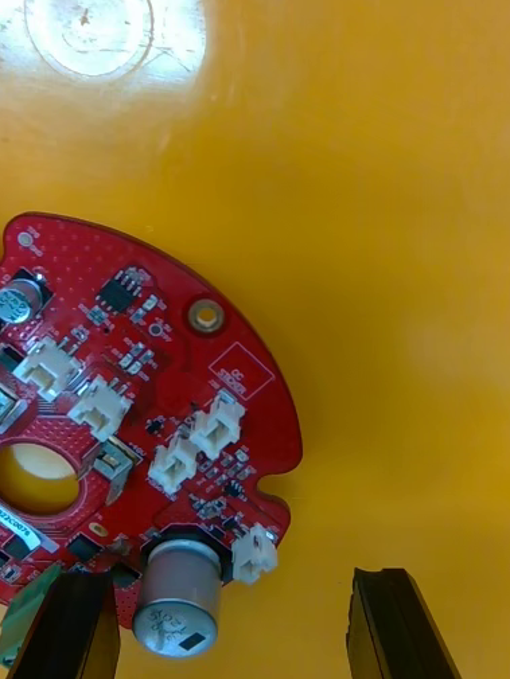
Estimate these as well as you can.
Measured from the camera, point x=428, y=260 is 105 millimetres away.
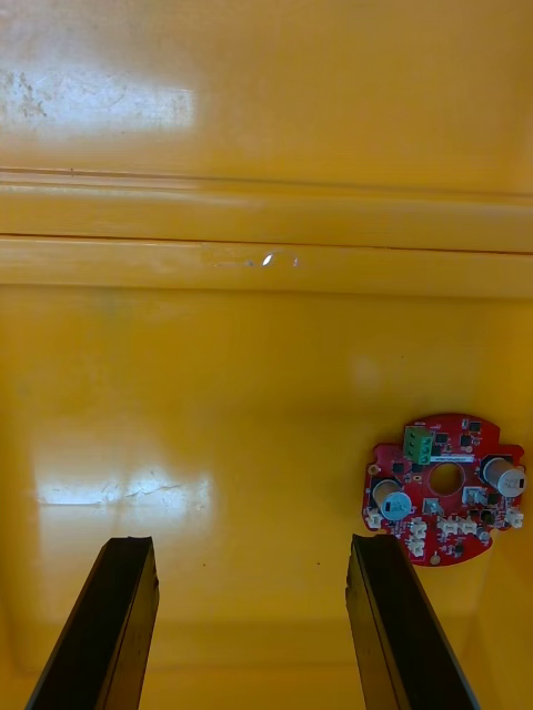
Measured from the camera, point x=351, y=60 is 178 millimetres away.
